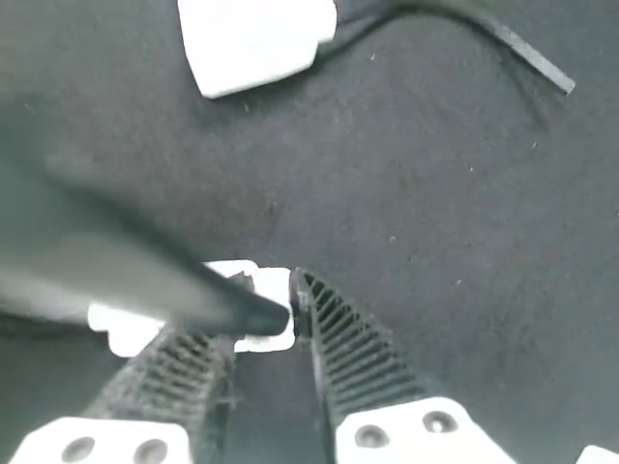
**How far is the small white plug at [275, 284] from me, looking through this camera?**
12.4 cm

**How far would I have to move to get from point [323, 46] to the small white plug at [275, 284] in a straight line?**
11.3 cm

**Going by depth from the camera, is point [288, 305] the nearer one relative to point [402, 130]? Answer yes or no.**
yes

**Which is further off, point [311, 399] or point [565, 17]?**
point [565, 17]

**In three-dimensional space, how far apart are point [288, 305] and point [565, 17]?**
20.4 cm

